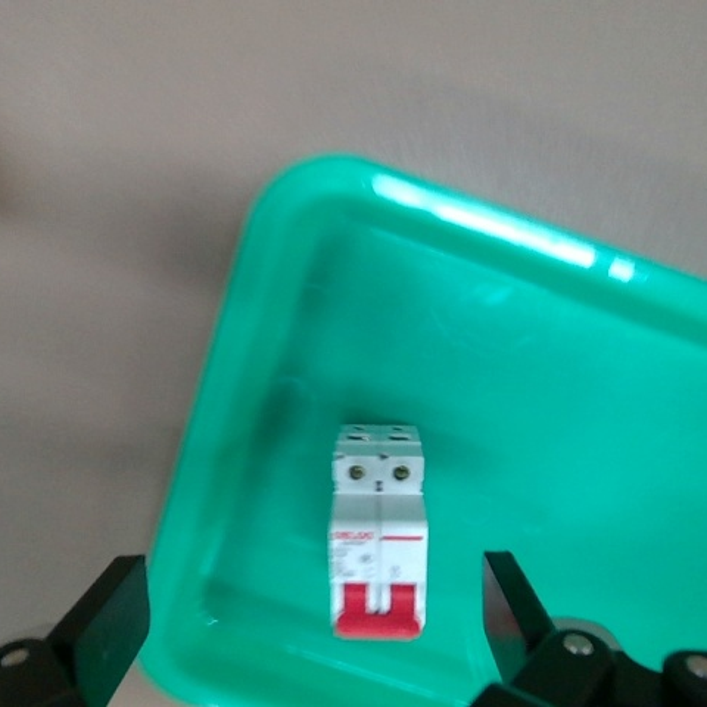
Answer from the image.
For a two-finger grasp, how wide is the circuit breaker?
That'd be about 1.4 inches.
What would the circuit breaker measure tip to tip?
It's 3.5 inches long.
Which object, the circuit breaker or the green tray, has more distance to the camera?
I'd go with the green tray.
